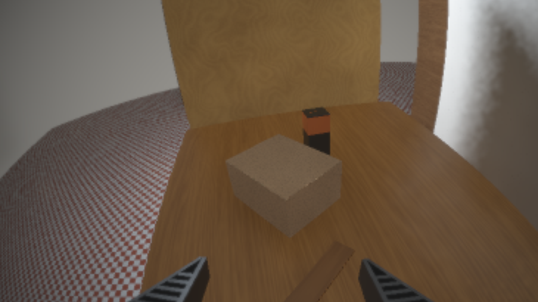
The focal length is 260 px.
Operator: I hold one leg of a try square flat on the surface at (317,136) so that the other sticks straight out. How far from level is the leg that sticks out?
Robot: 0 degrees
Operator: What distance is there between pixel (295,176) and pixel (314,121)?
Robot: 3.9 inches
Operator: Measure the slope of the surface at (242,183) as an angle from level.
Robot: 90 degrees
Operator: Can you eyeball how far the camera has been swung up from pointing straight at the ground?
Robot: 60 degrees
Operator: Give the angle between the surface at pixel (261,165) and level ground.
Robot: 0 degrees
